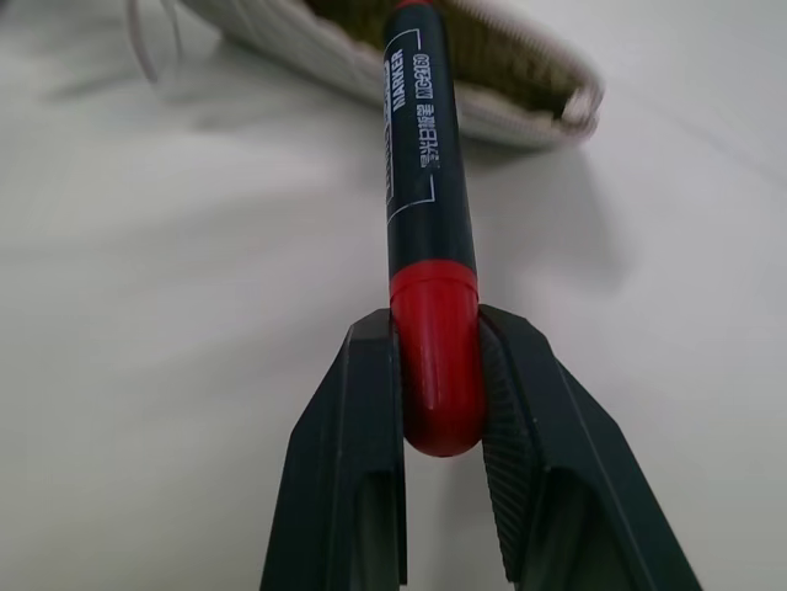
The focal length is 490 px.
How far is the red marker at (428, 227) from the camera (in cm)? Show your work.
Actual size ≈ 1.7 cm
Edge pixels: (389, 231), (470, 224)
Size in the image = √((470 − 389)² + (231 − 224)²) = 81 px
Distance from the camera = focal length × actual size ÷ size in the image = 490 × 1.7 ÷ 81 = 10.3 cm
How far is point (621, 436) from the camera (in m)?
0.06
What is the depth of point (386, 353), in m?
0.08
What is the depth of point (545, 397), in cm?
6.6
